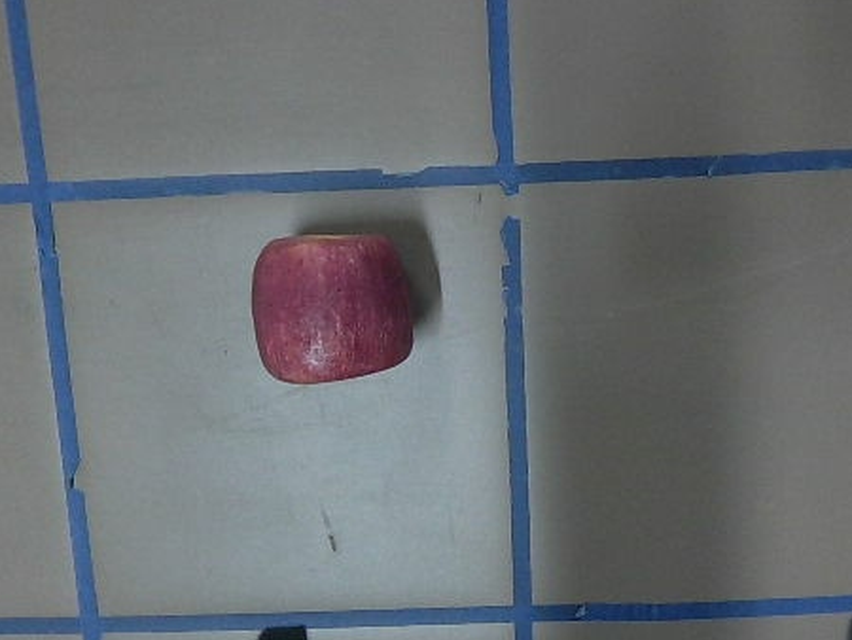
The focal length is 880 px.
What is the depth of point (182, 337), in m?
0.459
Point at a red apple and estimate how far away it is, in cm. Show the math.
Position in the image: (330, 294)
Endpoints: (255, 316), (407, 297)
Span in the image = sqrt((407 - 255)**2 + (316 - 297)**2) = 153 px
Actual span ~ 6.8 cm
Distance = focal length * actual span / span in the image = 880 * 6.8 / 153 = 39.1 cm
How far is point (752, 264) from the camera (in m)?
0.446
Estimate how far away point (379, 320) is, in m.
0.393
